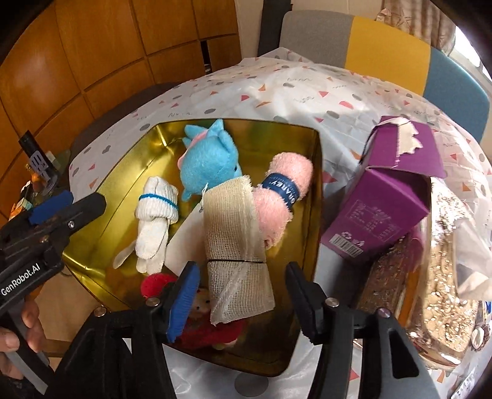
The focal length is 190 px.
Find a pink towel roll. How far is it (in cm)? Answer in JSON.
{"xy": [283, 190], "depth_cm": 18.5}
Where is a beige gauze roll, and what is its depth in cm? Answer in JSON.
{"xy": [237, 245], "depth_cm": 14.2}
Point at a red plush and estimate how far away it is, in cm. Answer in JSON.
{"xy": [157, 282], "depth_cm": 14.8}
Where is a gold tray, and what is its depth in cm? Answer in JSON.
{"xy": [117, 196], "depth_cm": 24.7}
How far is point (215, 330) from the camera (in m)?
0.121
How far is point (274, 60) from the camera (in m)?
0.638
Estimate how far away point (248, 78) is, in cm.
44.2
